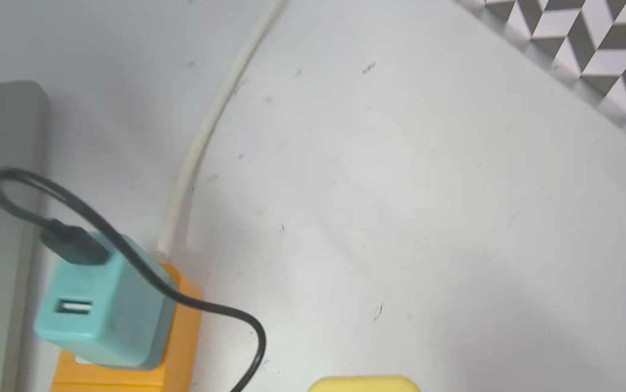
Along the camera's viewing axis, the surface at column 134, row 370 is 169 mm out.
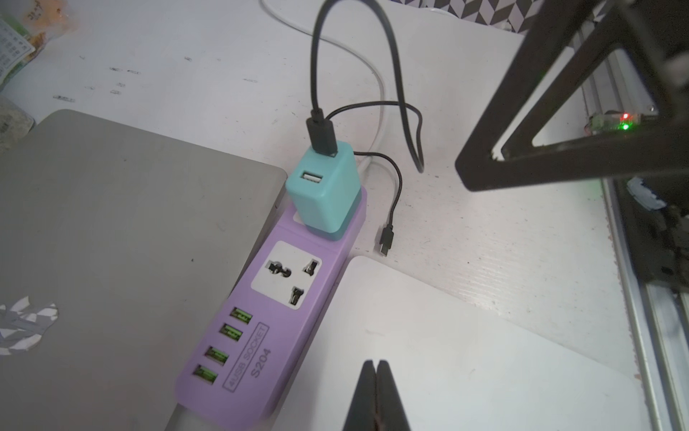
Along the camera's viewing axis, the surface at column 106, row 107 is 235 mm out.
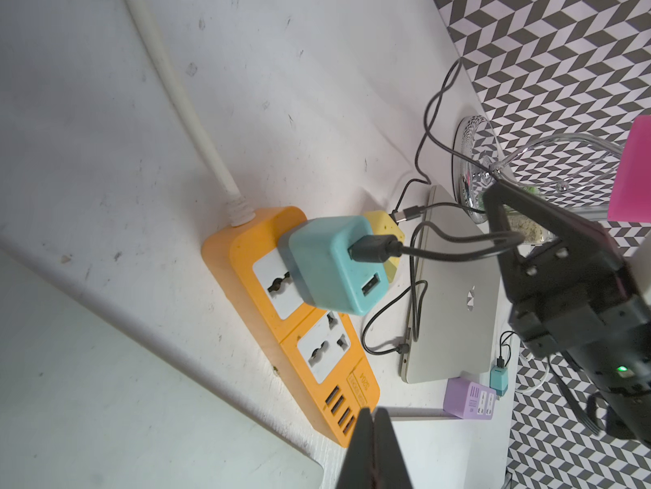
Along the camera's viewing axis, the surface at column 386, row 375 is 281 mm out.
